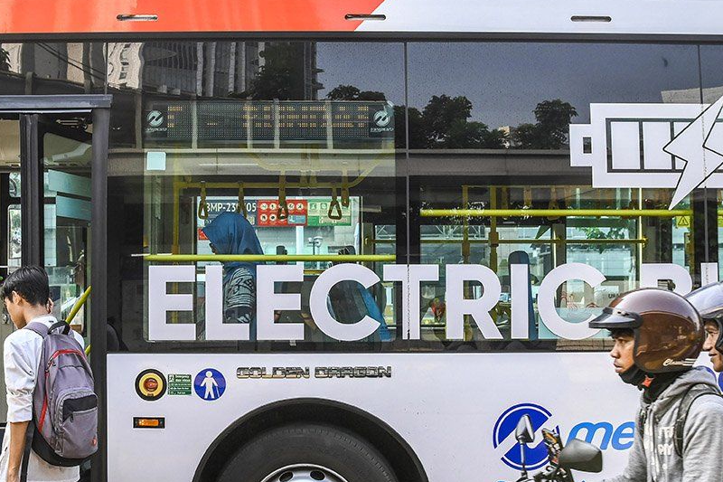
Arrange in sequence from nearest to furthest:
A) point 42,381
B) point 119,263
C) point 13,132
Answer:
point 42,381 → point 119,263 → point 13,132

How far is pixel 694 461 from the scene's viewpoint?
250cm

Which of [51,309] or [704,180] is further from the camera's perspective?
[704,180]

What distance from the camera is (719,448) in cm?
249

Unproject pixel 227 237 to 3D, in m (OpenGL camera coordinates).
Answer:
(-0.73, 0.02, -4.89)

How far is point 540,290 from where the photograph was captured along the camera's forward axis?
16.2ft

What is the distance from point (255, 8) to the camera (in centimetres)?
505

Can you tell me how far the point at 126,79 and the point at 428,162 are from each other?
1.71 meters

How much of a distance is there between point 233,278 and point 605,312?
2.49 m

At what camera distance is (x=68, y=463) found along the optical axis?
12.7 feet

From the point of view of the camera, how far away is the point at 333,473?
15.8ft

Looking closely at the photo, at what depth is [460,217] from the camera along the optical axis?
4969mm

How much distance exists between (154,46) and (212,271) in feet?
4.21

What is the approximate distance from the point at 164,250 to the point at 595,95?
2.49m

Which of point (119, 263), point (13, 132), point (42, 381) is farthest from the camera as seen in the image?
point (13, 132)

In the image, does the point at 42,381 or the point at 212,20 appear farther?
the point at 212,20

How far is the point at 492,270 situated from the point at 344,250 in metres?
0.80

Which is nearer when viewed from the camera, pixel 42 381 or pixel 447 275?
pixel 42 381

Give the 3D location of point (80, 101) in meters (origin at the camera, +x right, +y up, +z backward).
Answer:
(-1.53, 0.76, -4.93)

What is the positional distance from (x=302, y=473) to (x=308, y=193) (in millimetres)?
1514

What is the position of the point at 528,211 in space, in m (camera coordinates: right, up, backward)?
(0.89, 0.16, -4.99)

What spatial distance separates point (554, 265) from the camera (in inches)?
195

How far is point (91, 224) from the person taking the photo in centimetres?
490
